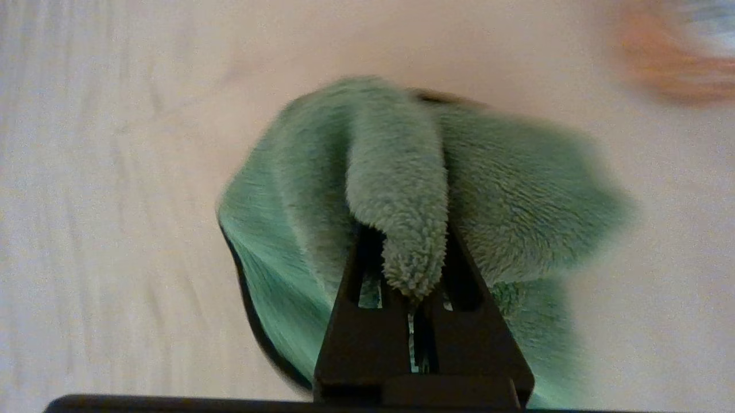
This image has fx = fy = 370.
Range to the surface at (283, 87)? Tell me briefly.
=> About 20.8 centimeters.
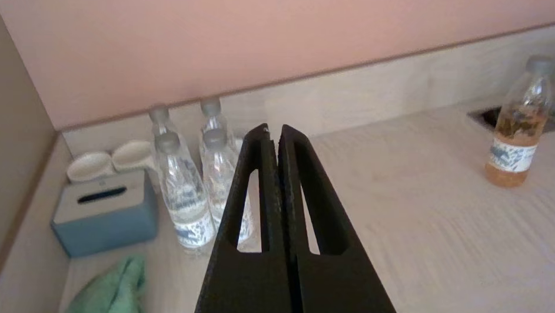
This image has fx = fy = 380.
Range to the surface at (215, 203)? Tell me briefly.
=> About 56.5 centimeters.
